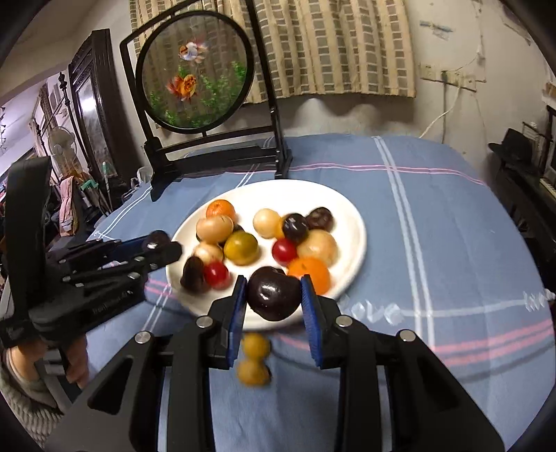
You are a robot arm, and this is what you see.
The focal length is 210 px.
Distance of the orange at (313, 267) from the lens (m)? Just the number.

0.198

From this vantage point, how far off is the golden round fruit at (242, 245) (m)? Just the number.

0.247

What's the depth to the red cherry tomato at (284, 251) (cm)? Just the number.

23.8

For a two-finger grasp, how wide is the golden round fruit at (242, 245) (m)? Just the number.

0.042

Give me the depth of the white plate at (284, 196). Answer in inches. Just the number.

13.5

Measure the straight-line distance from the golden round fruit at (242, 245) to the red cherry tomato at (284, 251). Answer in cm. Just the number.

5.0

